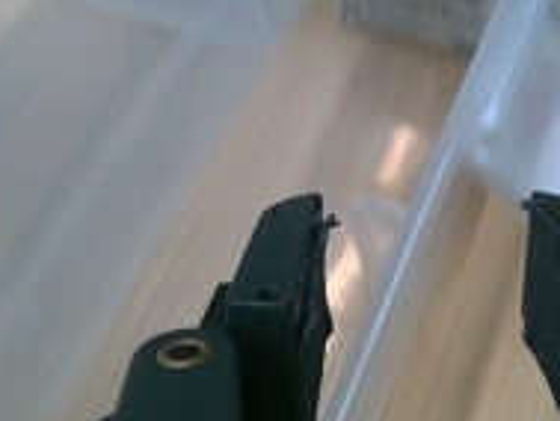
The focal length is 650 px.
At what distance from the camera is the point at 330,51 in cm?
30.7

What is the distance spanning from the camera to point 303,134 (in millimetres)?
291

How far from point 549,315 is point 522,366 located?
0.15 metres

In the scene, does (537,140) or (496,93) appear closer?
(496,93)

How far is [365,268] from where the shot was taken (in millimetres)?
258

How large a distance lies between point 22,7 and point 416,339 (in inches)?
10.74

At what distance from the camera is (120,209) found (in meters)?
0.30

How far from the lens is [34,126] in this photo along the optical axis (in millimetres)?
326

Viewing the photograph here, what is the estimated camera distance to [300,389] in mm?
77

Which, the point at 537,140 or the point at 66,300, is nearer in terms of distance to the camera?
the point at 537,140

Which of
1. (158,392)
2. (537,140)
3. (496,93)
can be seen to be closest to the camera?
(158,392)

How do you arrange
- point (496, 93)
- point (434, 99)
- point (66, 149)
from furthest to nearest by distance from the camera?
1. point (66, 149)
2. point (434, 99)
3. point (496, 93)

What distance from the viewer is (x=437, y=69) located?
0.29 metres

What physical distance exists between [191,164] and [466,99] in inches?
6.25

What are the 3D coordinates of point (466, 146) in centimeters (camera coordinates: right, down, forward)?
(4.9, -1.7, 16.5)

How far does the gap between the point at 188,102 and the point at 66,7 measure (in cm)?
9.8

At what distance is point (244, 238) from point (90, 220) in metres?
0.07

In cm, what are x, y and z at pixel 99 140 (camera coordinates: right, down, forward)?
(-8.3, -3.3, 31.4)

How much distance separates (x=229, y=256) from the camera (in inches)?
10.77

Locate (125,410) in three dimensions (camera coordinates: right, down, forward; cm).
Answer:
(-1.4, 1.9, 6.3)

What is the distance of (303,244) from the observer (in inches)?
3.50

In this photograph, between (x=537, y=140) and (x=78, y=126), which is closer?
(x=537, y=140)

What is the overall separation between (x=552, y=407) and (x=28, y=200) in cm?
24.0
